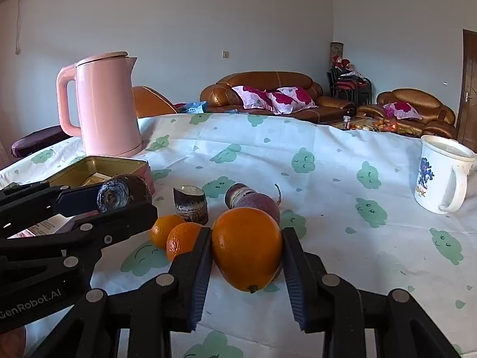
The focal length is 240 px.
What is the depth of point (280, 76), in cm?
317.5
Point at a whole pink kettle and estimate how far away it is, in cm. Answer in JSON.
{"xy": [109, 124], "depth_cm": 42.9}
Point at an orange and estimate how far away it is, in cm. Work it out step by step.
Location: (245, 235)
Edge pixels: (212, 249), (281, 249)
Span in the image = 281 - 212 = 69 px
Real span: about 3.1 cm
Depth = focal length * real span / span in the image = 240 * 3.1 / 69 = 10.8 cm
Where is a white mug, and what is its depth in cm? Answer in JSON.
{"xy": [447, 161], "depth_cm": 23.5}
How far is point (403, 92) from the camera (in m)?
3.002
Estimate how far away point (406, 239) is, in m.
0.227
